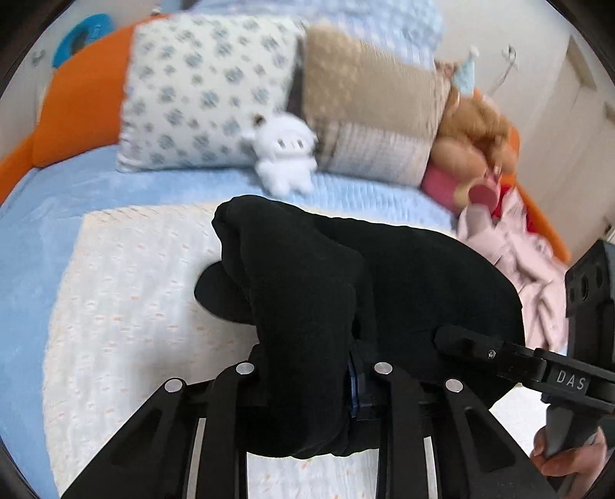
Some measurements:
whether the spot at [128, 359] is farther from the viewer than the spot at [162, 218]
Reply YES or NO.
NO
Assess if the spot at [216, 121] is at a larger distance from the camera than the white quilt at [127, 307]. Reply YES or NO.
YES
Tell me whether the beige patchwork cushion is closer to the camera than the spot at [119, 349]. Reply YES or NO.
NO
